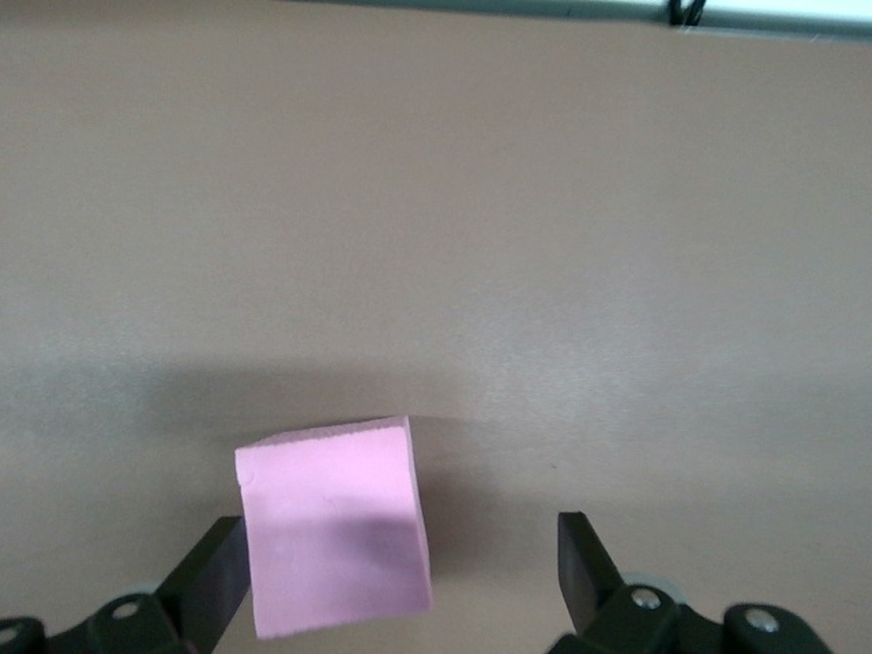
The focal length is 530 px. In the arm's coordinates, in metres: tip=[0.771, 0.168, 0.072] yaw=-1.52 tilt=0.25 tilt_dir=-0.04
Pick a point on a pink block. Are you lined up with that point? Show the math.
Pink block: pixel (334, 525)
Where the gripper would land: (405, 511)
Offset right in the image ≈ -0.024 m
Offset up in the image ≈ -0.004 m
Image right, in the arm's axes = (cos(yaw), sin(yaw)) = (cos(-1.52), sin(-1.52)) = (0.051, -0.999)
Image up, in the arm's axes = (-sin(yaw), cos(yaw)) = (0.999, 0.051)
Move = offset right × image right + offset up × image up = -0.024 × (0.051, -0.999) + (-0.004) × (0.999, 0.051) = (-0.005, 0.024) m
Target = tip + move = (0.771, 0.168) + (-0.005, 0.024) = (0.766, 0.192) m
Distance to move = √((-0.005)² + 0.024²) = 0.025 m
Lined up (within 0.02 m)? 0.025 ≥ 0.02, so no
